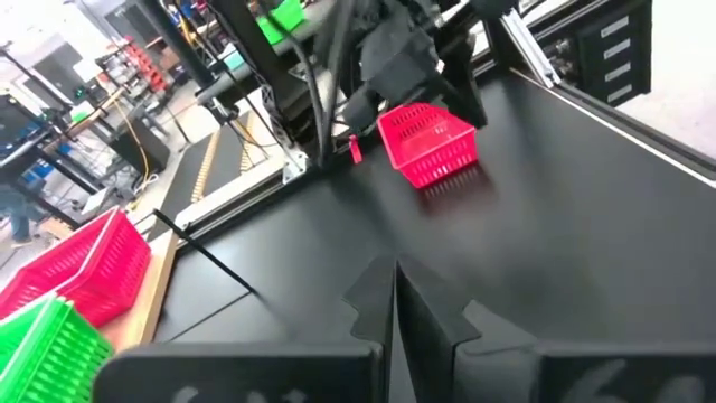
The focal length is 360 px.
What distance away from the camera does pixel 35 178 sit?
3.333 m

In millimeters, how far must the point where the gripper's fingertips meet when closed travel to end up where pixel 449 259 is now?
369

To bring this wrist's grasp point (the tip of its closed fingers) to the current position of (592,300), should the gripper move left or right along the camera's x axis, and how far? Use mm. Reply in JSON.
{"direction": "right", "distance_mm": 215}

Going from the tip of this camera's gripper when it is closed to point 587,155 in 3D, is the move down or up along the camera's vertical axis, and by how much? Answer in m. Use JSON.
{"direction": "up", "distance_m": 0.085}

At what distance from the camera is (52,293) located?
32.3cm

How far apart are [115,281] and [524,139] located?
569mm

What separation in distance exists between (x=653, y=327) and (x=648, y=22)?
2.053 feet

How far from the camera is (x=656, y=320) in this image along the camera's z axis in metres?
0.314

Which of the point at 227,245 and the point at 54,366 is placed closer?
the point at 54,366

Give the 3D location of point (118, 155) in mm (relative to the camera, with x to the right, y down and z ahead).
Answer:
(-2393, -490, 3543)

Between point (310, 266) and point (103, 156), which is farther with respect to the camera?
point (103, 156)

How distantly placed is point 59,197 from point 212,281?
3745mm

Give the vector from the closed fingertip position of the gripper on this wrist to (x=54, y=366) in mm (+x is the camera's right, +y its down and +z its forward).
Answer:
(-259, 112, 182)

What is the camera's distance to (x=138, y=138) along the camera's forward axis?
11.543 ft

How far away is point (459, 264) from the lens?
447 mm

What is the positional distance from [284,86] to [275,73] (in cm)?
2.5

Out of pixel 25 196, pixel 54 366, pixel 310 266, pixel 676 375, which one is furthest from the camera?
pixel 25 196

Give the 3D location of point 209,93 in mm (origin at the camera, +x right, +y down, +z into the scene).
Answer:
(-421, -310, 1005)

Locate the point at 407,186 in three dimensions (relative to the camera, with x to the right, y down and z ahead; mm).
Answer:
(78, -31, 606)

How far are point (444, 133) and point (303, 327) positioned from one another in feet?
1.258

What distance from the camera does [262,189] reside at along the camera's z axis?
31.56 inches

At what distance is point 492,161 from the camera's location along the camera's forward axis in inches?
21.89

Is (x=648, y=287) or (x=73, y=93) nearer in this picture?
(x=648, y=287)

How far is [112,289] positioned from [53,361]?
0.090 meters

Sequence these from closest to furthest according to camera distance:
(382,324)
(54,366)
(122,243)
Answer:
(382,324), (54,366), (122,243)

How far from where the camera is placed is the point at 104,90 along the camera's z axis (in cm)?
364.4

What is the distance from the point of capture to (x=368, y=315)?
6.6 centimetres
